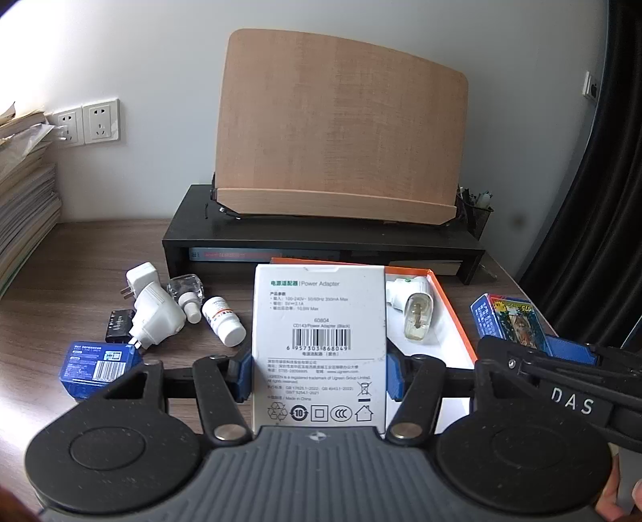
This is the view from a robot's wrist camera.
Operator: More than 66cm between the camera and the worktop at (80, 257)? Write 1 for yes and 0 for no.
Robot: 0
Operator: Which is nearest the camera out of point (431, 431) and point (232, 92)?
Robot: Point (431, 431)
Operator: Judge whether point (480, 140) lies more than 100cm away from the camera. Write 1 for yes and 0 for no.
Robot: 0
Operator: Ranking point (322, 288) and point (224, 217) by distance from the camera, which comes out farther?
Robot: Point (224, 217)
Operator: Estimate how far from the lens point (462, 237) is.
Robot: Roughly 46.4cm
